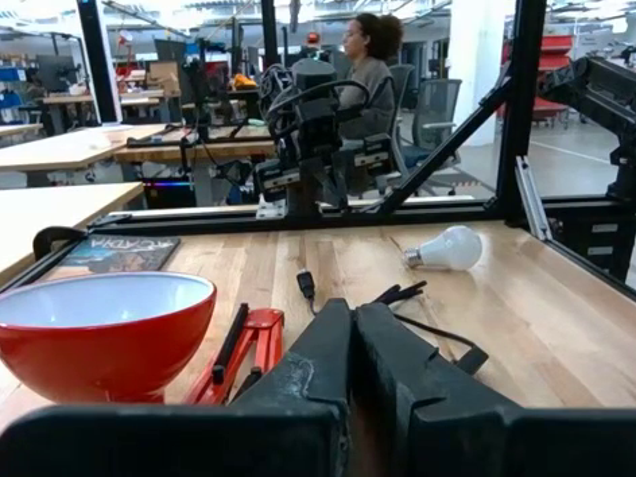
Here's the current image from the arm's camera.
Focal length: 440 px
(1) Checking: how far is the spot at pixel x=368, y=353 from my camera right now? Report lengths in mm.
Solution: I'd estimate 80 millimeters.
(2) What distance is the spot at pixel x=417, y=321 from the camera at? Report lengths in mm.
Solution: It's 462 millimeters away.
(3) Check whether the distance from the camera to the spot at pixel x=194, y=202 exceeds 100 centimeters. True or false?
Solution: True
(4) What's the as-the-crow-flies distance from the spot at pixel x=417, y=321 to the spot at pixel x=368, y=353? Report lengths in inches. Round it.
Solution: Roughly 16 inches.
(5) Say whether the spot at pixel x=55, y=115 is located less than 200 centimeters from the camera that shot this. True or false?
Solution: False
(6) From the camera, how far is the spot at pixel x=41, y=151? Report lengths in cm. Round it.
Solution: I'd estimate 234 centimeters.
